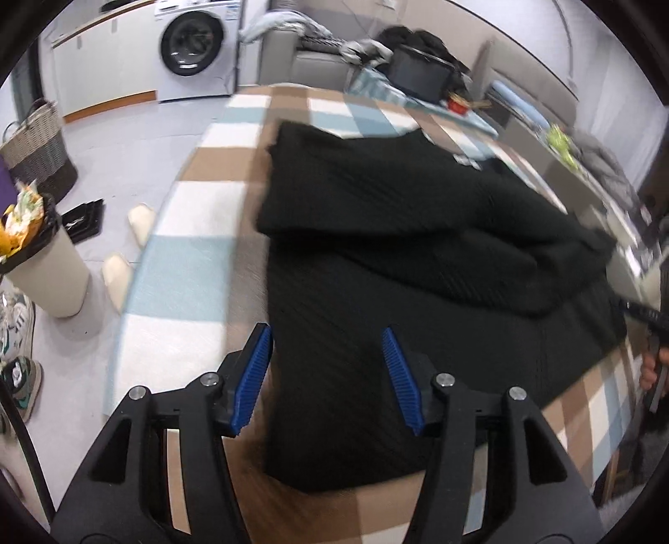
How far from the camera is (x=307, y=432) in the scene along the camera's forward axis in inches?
4.05

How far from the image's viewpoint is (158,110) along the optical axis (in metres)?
1.26

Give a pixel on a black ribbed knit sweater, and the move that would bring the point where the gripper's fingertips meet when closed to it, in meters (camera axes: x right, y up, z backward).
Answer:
[418, 234], offset (0.060, 0.054, -0.029)

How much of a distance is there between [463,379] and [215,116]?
1.65m

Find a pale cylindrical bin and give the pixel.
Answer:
(46, 268)

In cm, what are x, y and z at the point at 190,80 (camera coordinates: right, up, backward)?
(-93.4, 125.8, -125.5)

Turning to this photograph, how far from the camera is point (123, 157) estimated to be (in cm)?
93.7

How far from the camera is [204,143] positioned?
0.24 metres

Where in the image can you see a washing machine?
(197, 46)

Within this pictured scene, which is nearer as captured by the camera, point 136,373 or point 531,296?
point 136,373

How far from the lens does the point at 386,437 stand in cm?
10.4

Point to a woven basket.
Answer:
[38,155]

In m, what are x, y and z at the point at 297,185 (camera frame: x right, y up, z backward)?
(-0.017, 0.047, -0.148)

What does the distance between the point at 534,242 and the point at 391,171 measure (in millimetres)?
160

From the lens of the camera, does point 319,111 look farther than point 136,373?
Yes

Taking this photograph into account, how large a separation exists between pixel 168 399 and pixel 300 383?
67mm

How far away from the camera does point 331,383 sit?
0.12 metres

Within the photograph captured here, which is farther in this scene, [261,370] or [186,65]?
[186,65]

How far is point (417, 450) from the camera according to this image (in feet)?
0.33

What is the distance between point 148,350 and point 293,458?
0.321 ft

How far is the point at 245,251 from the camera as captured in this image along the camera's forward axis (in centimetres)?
16.8
